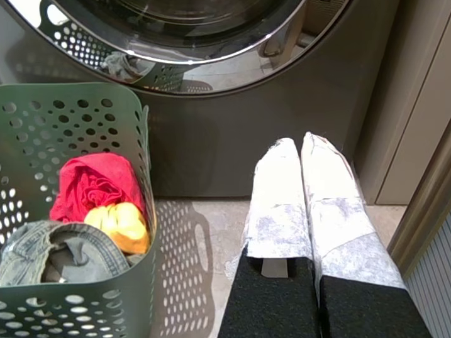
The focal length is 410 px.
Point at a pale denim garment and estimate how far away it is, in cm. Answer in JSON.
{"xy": [55, 251], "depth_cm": 59.7}
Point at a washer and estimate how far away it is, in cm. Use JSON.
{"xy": [234, 25], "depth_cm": 60.5}
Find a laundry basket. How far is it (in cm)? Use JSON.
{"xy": [16, 127], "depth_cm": 66.8}
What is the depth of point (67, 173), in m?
0.700
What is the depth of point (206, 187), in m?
0.847
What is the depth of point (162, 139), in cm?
74.9
